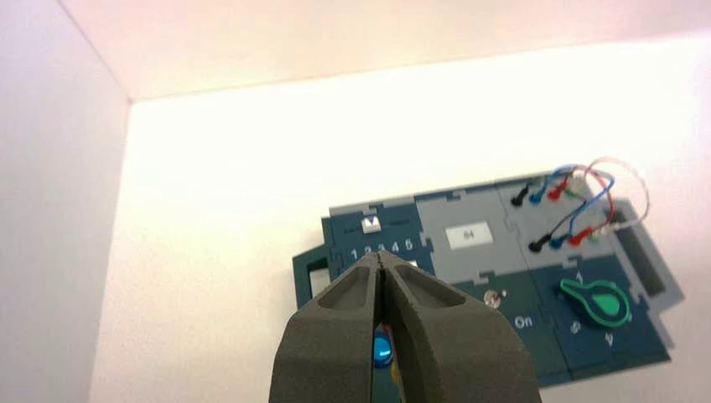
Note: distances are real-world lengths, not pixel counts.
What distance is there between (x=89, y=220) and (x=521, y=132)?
624 mm

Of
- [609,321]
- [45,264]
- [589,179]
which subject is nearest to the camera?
[609,321]

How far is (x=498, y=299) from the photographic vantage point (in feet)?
1.207

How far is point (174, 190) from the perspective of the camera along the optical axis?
0.528m

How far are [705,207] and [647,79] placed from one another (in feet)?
0.810

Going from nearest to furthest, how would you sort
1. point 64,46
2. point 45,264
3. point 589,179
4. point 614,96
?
point 45,264
point 64,46
point 589,179
point 614,96

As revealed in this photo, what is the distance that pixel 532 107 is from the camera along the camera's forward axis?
0.592m

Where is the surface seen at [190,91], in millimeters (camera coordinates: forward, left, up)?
(608, 276, 191)

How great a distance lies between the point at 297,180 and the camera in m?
0.534

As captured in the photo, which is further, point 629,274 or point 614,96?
point 614,96

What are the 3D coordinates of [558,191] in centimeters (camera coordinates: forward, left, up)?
(41.2, -23.2, 1.4)

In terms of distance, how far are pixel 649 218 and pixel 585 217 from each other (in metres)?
0.175

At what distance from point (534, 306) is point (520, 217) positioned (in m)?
0.098

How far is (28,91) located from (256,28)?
0.935ft

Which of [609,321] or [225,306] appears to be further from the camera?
[225,306]

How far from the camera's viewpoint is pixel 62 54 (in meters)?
0.448

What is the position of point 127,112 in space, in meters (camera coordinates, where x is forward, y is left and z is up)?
(0.588, 0.370, 0.149)

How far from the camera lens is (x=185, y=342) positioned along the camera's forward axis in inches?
17.01

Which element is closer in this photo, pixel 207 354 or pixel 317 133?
pixel 207 354

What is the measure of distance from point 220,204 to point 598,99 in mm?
628

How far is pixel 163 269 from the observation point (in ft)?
1.551

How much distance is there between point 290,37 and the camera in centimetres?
54.9

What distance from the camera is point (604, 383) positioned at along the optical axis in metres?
0.408
